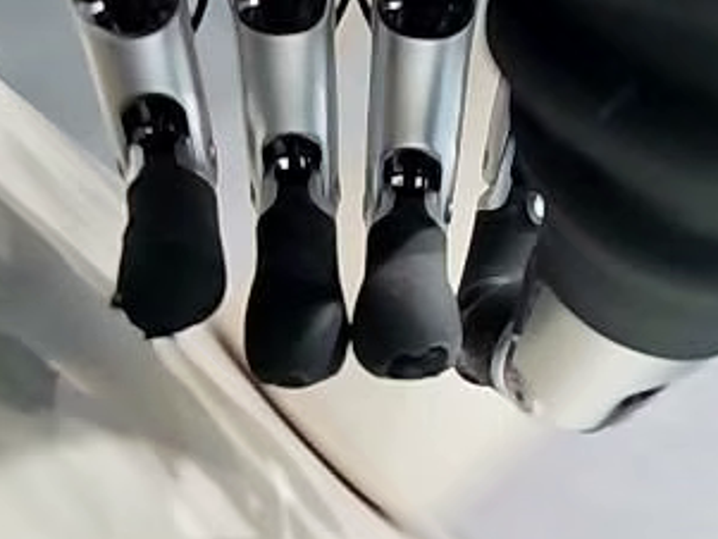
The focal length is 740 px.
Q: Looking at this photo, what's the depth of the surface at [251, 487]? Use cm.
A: 13.1 cm
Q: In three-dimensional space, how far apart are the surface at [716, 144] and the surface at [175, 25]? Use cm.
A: 8.8 cm
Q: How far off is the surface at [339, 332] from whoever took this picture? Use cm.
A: 12.0 cm
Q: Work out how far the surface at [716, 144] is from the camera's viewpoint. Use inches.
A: 1.9 in
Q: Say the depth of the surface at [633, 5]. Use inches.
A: 1.7 in
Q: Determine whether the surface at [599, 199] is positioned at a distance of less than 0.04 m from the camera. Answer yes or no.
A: No
